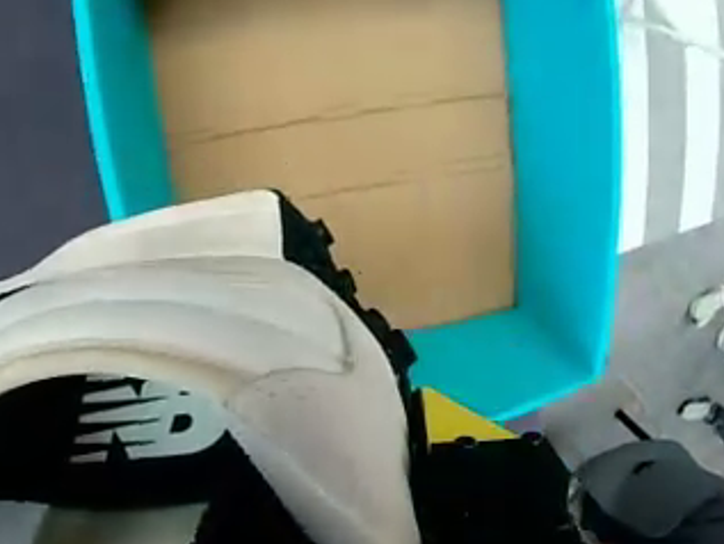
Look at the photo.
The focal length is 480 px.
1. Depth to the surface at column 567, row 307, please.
The depth is 14.4 inches.
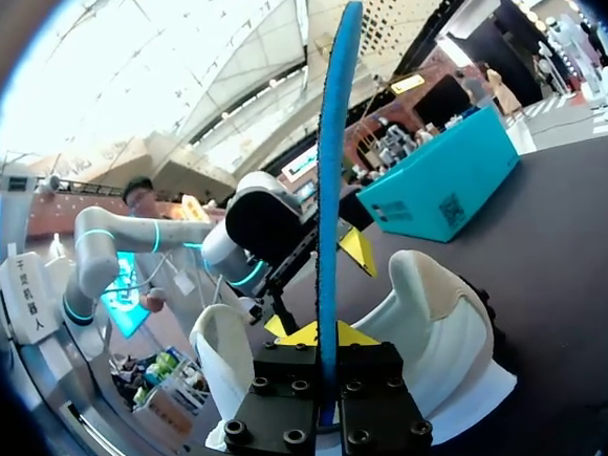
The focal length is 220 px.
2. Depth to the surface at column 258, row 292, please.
The depth is 9.5 inches.
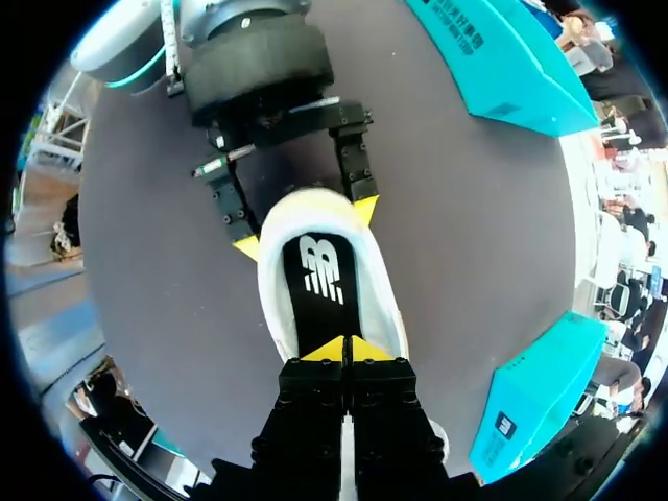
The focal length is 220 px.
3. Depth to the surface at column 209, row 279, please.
The depth is 7.9 inches.
